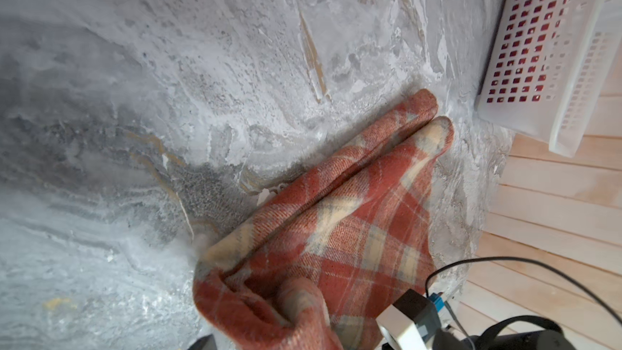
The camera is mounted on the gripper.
### To put the white basket located at [562, 26] where the cloth located at [310, 261] is, should it go right or left in the photo?
left

### Toward the cloth located at [310, 261], does the white basket located at [562, 26] need to move up or down in the image?
down

### Does a forward translation of 0.51 m carry the gripper's fingertips past the point level with the white basket located at [562, 26]? Answer yes or no.
Yes

